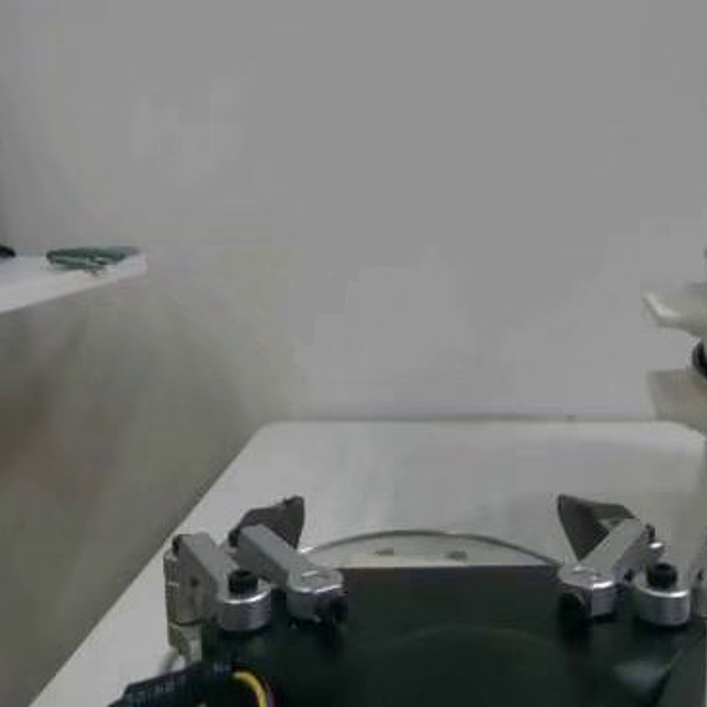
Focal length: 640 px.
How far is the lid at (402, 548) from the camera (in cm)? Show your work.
Physical span ≈ 16.5 cm
Edges: (310, 548), (523, 548)
Span in pixels = 523 − 310 = 213 px
Depth = focal length × physical span / span in pixels = 640 × 16.5 / 213 = 49.6 cm
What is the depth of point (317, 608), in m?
0.162
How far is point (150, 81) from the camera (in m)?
0.680
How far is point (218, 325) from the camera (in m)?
0.754
